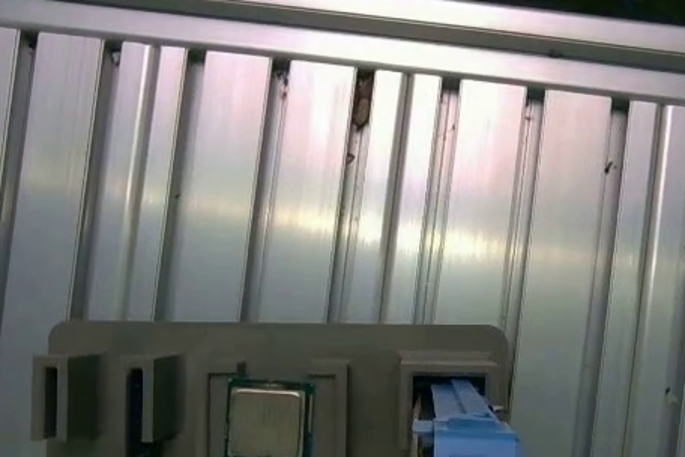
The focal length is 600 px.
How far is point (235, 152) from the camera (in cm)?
27.6
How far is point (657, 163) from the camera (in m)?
0.278
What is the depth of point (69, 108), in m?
0.276
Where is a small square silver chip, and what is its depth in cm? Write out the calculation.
Location: (266, 414)
Opposite edges: (228, 422), (304, 425)
Span in pixels = √((304 − 228)² + (425 − 422)²) = 76 px
Real span ≈ 3.3 cm
Depth = focal length × real span ÷ span in pixels = 600 × 3.3 ÷ 76 = 26.1 cm
